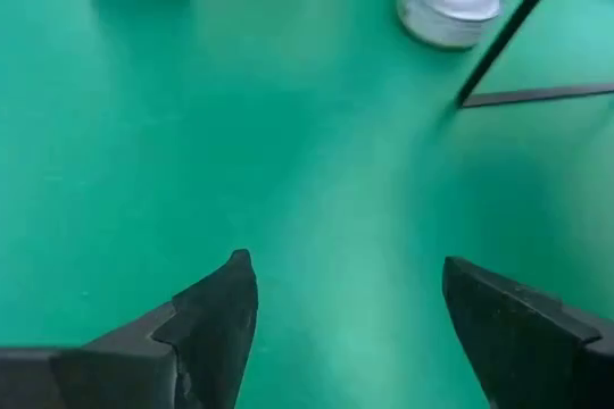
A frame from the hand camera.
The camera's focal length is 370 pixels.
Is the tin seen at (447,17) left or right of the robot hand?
Right
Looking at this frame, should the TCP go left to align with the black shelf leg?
No
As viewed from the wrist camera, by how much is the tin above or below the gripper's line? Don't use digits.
Nine centimetres up
